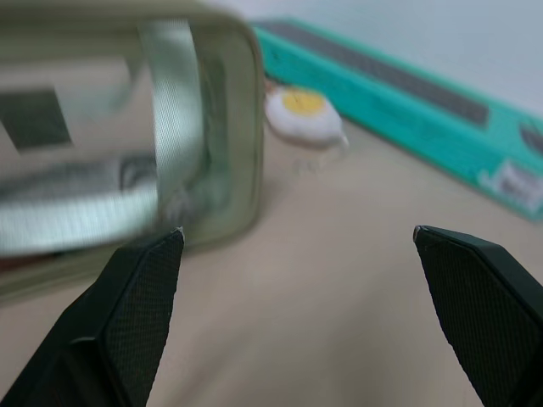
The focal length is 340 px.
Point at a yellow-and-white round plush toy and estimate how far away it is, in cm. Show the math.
Location: (300, 114)
Opposite edges: (301, 143), (311, 91)
Apparent span = sqrt((311 - 301)**2 + (143 - 91)**2) = 53 px
Real span ~ 6.1 cm
Distance = focal length * real span / apparent span = 340 * 6.1 / 53 = 39.1 cm
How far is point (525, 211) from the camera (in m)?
0.329
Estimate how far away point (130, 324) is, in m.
0.063
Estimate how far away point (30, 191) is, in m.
0.176
